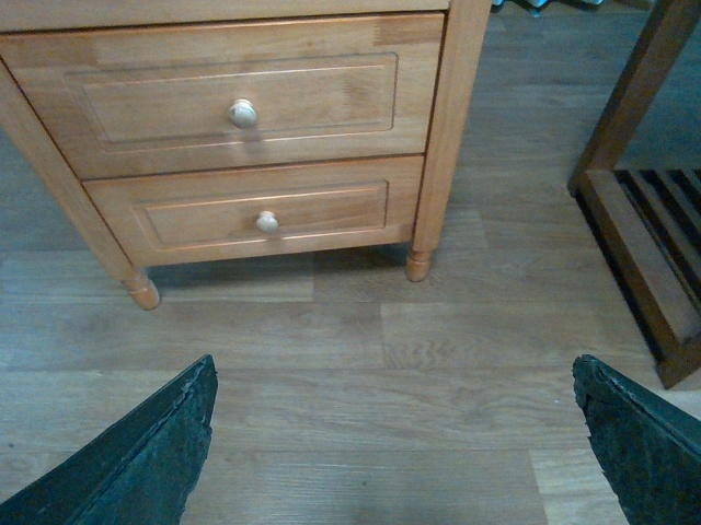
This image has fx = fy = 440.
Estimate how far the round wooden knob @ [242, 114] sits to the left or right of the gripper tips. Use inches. left 4.2
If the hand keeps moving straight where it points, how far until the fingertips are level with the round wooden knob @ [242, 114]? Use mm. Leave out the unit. 333
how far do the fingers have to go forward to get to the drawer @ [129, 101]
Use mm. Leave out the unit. 335
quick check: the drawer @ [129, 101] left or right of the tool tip left
